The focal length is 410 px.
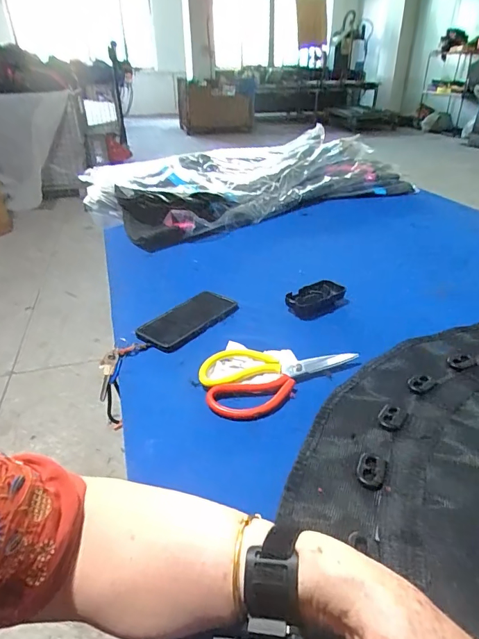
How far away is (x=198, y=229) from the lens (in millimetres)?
957

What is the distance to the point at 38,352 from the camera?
188.2 cm

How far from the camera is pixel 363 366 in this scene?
564mm

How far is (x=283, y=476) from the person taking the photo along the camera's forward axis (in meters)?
0.48

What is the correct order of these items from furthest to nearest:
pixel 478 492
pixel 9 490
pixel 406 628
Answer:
pixel 478 492, pixel 9 490, pixel 406 628

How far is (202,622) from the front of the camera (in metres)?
0.29

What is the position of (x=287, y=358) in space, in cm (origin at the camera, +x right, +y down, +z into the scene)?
(6.4, 5.2, 55.9)

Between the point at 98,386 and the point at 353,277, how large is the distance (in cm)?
104.1

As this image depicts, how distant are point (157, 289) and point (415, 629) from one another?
1.00m

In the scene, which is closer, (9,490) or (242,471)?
(9,490)

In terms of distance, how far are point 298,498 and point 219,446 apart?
14.4cm

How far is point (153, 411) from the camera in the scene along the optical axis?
554 mm

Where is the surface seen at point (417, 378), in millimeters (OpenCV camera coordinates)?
(231, 75, 535)

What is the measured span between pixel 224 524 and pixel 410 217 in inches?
40.51

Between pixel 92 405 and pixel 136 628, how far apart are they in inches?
52.23

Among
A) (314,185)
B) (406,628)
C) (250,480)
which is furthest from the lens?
(314,185)

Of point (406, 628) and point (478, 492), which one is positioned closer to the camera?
point (406, 628)

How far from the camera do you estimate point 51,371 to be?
1.75m

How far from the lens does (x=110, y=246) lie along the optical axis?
3.617ft

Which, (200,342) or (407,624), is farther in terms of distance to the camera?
(200,342)

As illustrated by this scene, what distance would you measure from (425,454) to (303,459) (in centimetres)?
12.7

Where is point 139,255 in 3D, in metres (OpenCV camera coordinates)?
(-0.271, -0.173, 1.117)

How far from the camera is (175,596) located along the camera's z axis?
0.29 metres
